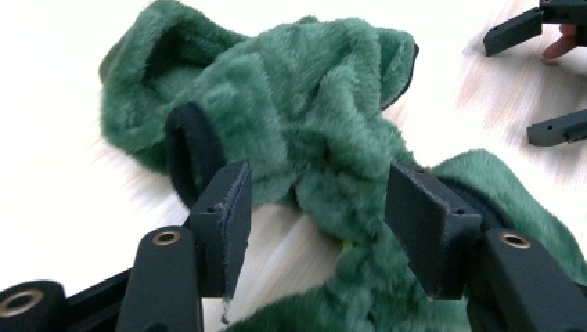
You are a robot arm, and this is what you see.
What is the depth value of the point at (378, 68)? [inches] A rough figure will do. about 6 inches
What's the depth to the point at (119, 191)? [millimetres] about 167 millimetres
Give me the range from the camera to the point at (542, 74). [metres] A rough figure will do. about 0.26 metres
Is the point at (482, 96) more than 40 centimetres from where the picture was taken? no
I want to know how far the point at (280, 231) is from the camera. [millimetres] about 166 millimetres
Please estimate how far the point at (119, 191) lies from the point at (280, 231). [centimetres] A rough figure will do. about 9 centimetres
